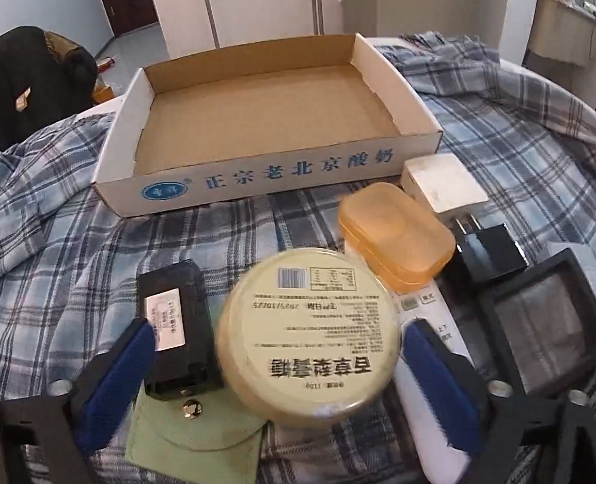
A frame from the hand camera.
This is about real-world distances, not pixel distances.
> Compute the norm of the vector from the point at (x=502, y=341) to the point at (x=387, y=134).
7.2 inches.
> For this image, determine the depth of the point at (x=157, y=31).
110.4 inches.
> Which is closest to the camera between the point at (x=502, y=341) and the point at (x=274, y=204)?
The point at (x=502, y=341).
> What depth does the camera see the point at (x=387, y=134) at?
9.7 inches.
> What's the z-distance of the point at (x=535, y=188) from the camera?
8.3 inches.
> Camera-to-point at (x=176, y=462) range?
4.6 inches.
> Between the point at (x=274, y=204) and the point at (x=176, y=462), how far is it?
6.5 inches.
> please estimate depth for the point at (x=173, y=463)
4.6 inches.
